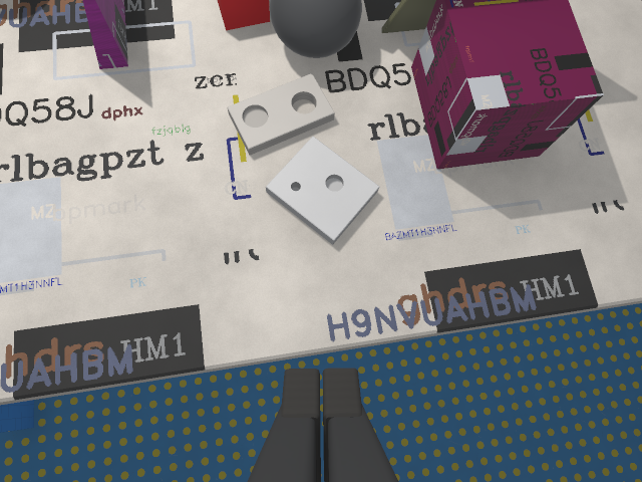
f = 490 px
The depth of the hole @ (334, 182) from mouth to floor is 0.6 centimetres.
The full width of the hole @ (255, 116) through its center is 1.9 centimetres.
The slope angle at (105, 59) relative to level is 90°.
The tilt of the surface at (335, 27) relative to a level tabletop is 65°.
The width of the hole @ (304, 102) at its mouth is 1.9 centimetres.
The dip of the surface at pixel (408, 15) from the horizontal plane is 67°.
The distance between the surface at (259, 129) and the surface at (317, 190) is 6.2 centimetres.
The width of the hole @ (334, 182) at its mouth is 1.3 centimetres.
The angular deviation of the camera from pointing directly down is 17°.
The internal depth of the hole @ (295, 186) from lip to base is 0.9 centimetres.
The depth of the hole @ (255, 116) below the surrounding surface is 0.4 centimetres.
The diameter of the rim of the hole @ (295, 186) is 0.7 centimetres.
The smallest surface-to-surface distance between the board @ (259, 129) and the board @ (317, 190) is 1.0 centimetres.
